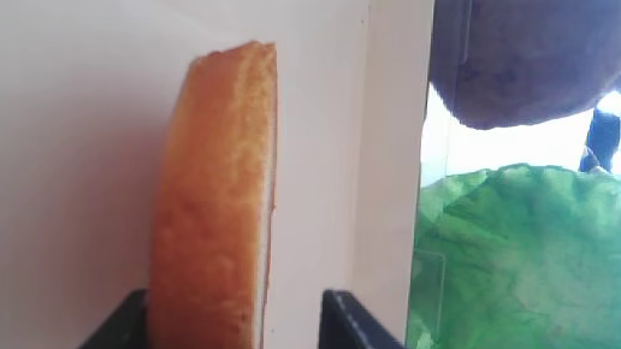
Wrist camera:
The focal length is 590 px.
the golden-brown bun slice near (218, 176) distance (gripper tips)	1.6 inches
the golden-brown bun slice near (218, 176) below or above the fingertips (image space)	above
